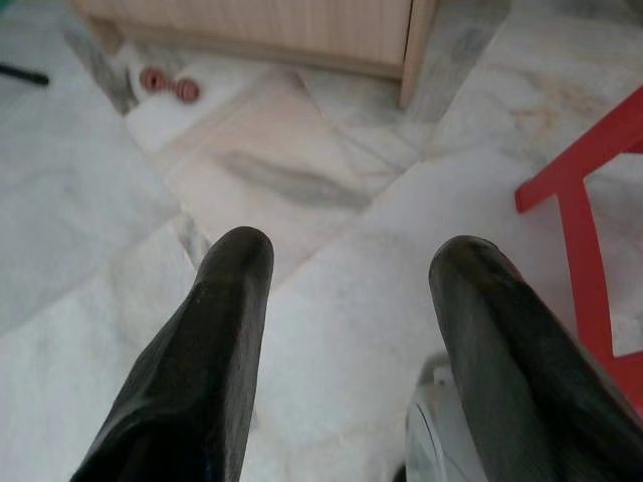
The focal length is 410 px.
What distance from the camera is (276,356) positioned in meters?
0.562

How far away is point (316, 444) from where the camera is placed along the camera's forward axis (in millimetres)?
517

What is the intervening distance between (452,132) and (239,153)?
35.7 centimetres

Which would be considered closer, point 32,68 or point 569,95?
point 569,95

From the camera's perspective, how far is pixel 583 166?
46.2 centimetres

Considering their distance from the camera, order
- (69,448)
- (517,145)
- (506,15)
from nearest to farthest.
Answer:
1. (69,448)
2. (517,145)
3. (506,15)

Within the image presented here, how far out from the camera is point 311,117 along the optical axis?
70.7 cm

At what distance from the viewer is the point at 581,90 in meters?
0.716

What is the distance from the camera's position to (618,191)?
23.57 inches

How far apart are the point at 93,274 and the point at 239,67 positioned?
450 mm

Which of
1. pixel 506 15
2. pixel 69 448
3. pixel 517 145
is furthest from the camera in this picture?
pixel 506 15

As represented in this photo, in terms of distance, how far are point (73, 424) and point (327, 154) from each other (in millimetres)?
537

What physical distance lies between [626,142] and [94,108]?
0.848 metres

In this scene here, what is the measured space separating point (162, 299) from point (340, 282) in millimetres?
265

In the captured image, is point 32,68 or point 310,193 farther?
point 32,68

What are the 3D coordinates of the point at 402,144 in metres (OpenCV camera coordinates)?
(0.130, -0.161, 0.673)

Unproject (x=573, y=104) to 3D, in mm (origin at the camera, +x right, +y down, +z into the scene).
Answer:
(430, -236, 698)

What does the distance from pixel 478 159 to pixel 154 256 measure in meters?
0.535

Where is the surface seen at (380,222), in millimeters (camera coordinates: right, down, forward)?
(87, -29, 624)

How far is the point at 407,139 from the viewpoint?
675 millimetres

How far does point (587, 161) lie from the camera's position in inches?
17.97

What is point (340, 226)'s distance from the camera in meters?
0.627
